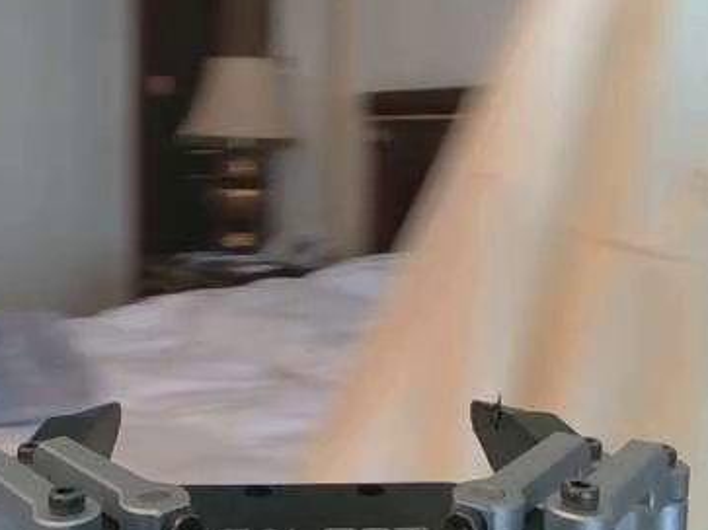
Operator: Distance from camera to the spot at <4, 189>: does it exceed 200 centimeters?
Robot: yes
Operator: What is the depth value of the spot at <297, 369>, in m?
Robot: 1.39 meters
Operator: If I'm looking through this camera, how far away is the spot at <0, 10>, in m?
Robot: 3.33 meters
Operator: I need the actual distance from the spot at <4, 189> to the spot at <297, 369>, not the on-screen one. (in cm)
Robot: 263 centimeters
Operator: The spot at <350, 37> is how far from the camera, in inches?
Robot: 107 inches
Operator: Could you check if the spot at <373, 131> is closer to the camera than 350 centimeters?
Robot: yes
